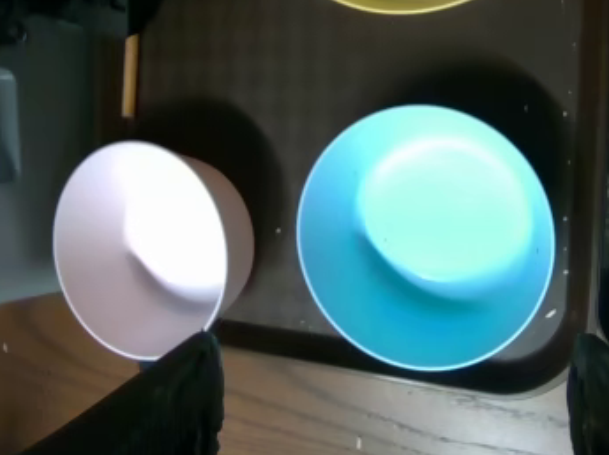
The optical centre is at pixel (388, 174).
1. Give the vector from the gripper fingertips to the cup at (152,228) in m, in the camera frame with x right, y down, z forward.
(-0.149, 0.000, 0.266)
